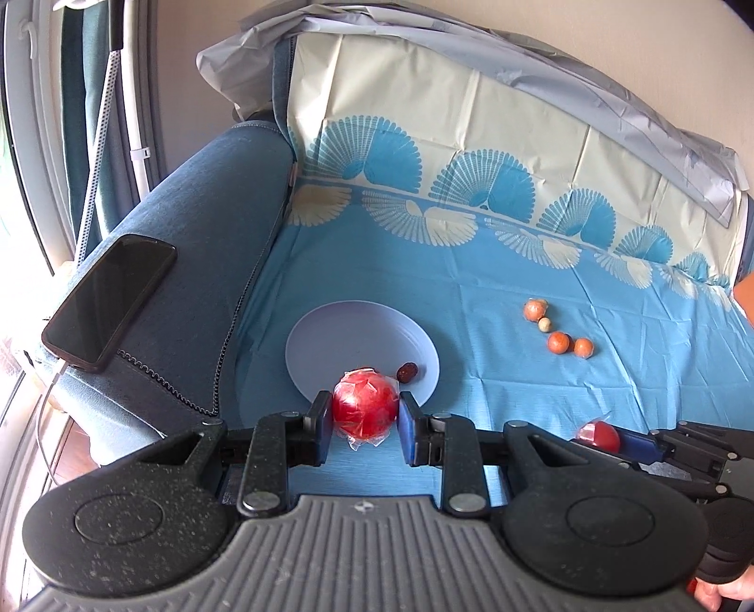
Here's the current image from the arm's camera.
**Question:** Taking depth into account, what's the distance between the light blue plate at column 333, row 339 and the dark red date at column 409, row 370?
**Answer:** It's about 0.110 m.

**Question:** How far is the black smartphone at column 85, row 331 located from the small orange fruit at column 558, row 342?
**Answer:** About 0.624 m.

